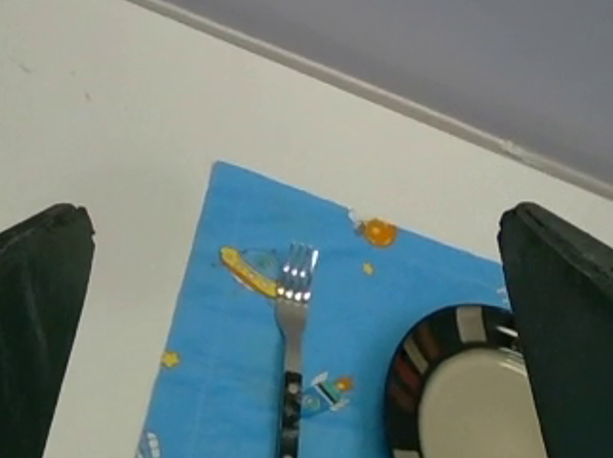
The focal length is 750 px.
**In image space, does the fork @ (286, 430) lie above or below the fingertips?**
below

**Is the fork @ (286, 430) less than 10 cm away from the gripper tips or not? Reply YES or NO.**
NO

